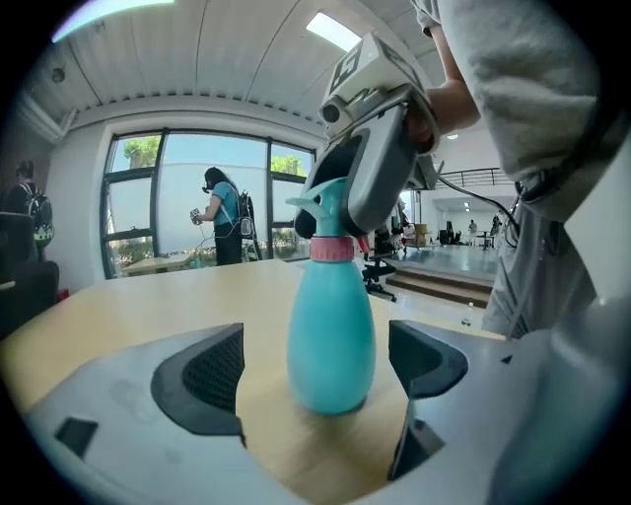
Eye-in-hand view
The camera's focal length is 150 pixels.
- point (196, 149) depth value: 1.33 metres
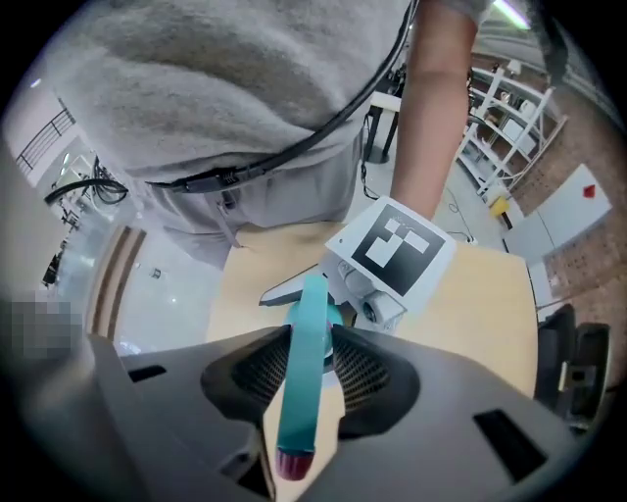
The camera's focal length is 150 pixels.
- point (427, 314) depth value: 0.25 metres
